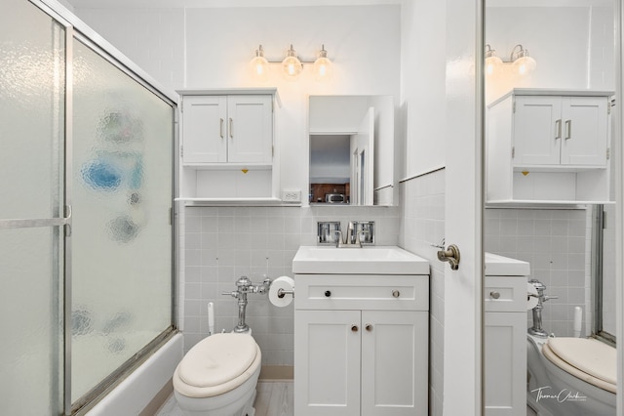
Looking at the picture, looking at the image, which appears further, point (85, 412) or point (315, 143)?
point (315, 143)

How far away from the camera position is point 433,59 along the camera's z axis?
4.35 feet

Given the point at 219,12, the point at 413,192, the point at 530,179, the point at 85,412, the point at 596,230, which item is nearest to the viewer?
the point at 596,230

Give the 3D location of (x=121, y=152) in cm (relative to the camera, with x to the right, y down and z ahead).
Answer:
(-96, -28, 143)

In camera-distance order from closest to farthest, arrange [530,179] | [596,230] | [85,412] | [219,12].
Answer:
[596,230], [530,179], [85,412], [219,12]

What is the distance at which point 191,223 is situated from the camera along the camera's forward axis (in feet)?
6.32

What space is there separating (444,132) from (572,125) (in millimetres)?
826

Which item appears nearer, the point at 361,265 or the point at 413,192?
the point at 361,265

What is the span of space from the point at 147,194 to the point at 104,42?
0.77 meters

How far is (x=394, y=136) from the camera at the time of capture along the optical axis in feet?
6.02

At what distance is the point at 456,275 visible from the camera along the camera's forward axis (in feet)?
2.53

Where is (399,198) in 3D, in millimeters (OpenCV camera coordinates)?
(574, -61, 1876)

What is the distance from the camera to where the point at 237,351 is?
4.58 feet

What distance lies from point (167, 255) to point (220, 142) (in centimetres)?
81

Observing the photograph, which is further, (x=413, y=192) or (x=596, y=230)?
(x=413, y=192)

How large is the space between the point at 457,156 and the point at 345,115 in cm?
119

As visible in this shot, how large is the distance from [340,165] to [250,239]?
2.55 feet

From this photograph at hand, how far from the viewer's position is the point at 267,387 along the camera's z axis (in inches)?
71.0

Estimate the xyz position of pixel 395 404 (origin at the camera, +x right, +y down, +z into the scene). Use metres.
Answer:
(0.39, 0.91, 1.32)

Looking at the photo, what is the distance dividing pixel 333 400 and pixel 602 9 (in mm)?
1528

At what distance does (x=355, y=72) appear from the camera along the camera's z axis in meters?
1.91

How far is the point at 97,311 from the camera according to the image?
128cm

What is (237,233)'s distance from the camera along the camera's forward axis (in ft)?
6.29
